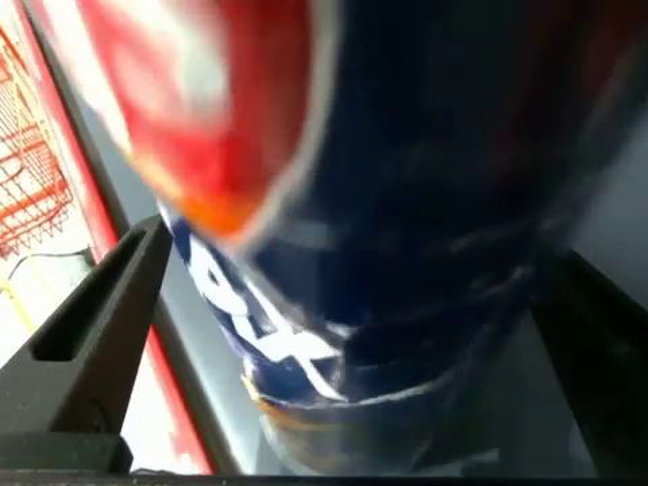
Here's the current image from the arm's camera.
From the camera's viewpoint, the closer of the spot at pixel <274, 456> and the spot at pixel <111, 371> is the spot at pixel <111, 371>.
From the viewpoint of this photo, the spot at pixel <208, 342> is 0.198 metres away.
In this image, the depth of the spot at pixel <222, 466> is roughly 0.175 metres.
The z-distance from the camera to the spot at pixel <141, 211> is 0.240 metres.
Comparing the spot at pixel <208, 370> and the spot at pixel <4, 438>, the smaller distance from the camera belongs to the spot at pixel <4, 438>.
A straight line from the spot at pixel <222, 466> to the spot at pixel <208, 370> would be 0.039 metres long.
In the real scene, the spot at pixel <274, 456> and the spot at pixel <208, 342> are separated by 0.057 metres, point to point.
